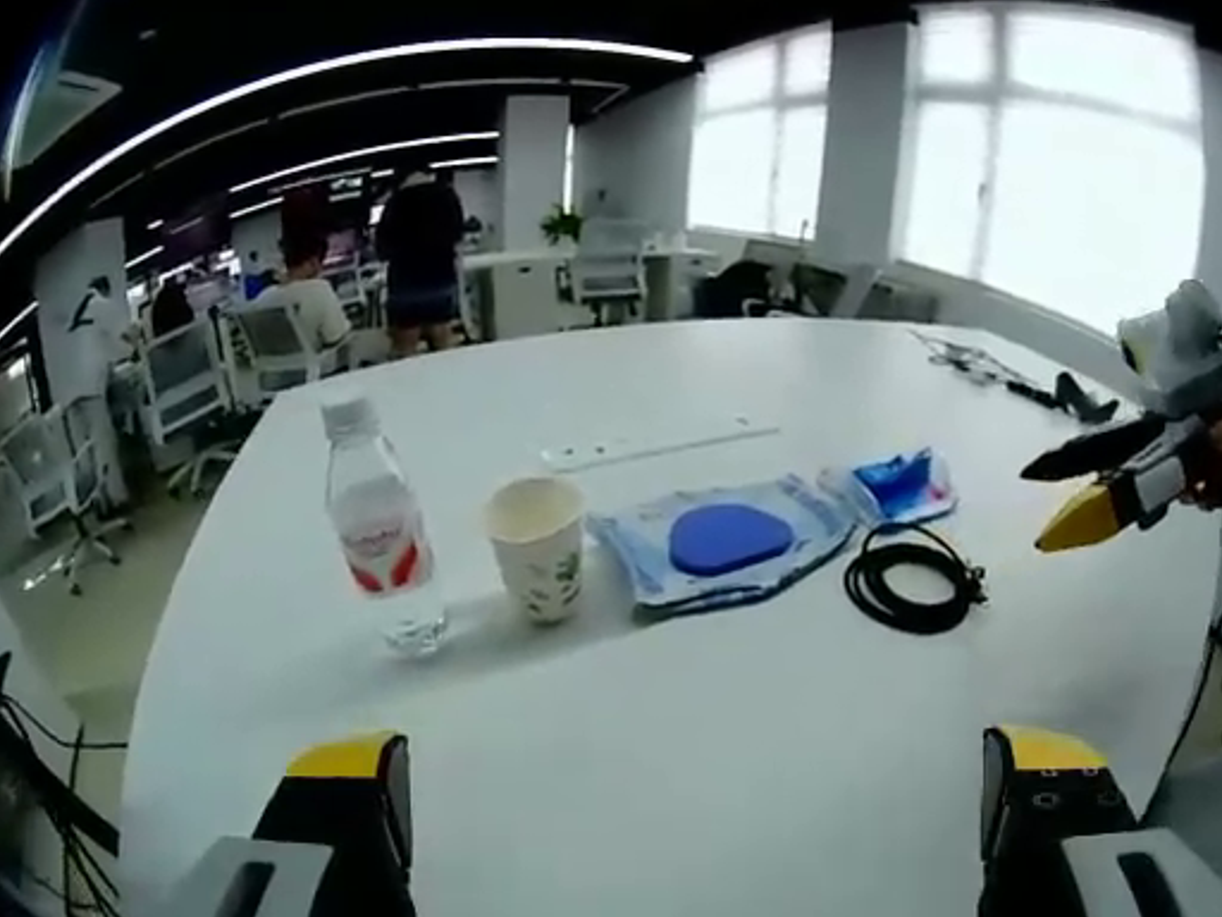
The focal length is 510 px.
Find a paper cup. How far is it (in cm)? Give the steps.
Position in the image: (538, 509)
Edge pixels: (533, 478), (533, 622)
Span in the image = 622 - 478 = 144 px
Real span ≈ 9.7 cm
Distance from the camera = focal length × real span / span in the image = 510 × 9.7 / 144 = 34.4 cm
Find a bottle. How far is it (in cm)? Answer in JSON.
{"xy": [373, 507], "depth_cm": 23.5}
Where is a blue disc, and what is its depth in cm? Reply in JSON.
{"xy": [717, 538], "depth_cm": 40.6}
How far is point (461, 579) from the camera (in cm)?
36.9
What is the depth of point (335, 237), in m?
2.19
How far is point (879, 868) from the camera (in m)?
0.20
